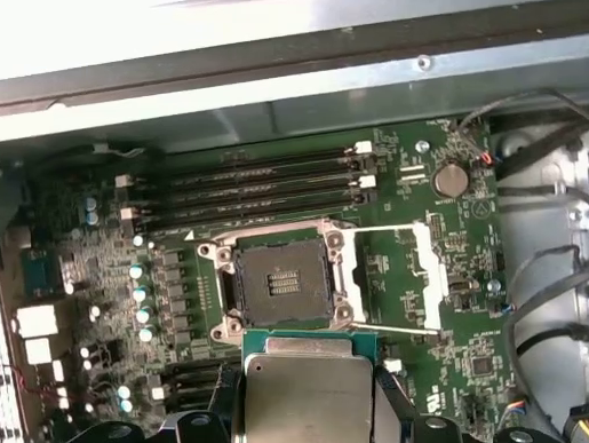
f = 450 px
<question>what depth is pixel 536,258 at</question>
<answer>I'd estimate 30.2 cm.</answer>
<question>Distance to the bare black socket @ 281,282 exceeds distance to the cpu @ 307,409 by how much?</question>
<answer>By about 14.4 cm.</answer>
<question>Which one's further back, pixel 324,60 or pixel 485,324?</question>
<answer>That's pixel 485,324.</answer>
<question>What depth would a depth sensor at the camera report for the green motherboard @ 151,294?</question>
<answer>Roughly 29.4 cm.</answer>
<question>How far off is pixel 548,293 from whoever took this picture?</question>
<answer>Around 24.2 cm.</answer>
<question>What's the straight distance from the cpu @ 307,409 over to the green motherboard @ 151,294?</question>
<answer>They're about 17.6 cm apart.</answer>
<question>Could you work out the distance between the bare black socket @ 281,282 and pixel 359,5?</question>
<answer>They're about 19.6 cm apart.</answer>
